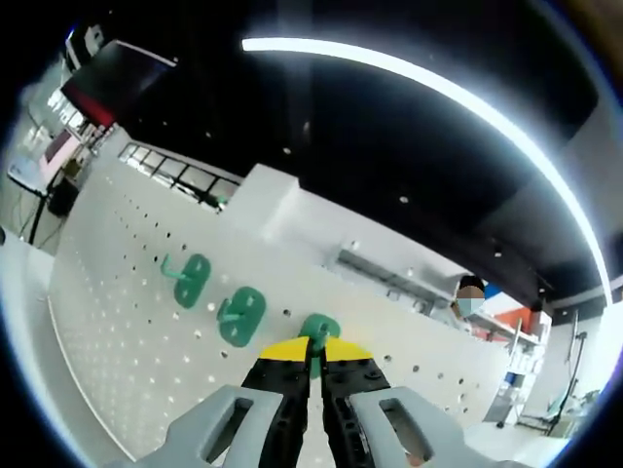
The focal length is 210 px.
- estimated depth of the spot at pixel (483, 254): 7 feet
- the spot at pixel (364, 116) depth (from camera): 5 feet
- the spot at pixel (344, 70) distance from viewpoint: 4 feet
- point-to-point distance the spot at pixel (312, 136)–the spot at pixel (270, 286): 8 feet
- more remote of the spot at pixel (270, 286) and the spot at pixel (312, 136): the spot at pixel (312, 136)
- depth at the spot at pixel (378, 232): 9 feet
